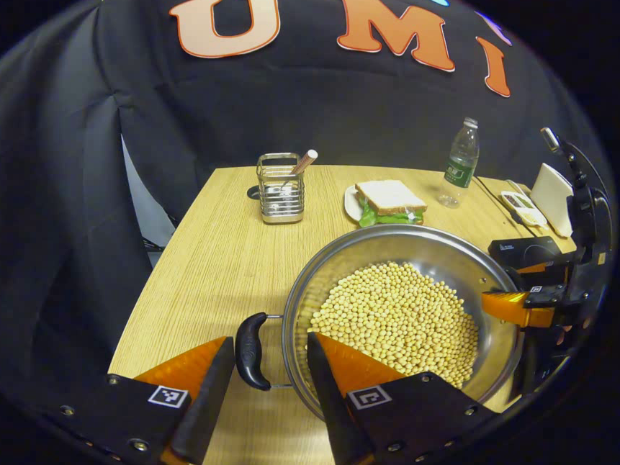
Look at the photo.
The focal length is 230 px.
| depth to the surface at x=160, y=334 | 20 cm |
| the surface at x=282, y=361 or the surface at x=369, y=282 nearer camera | the surface at x=282, y=361 |
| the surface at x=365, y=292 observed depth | 26 cm |
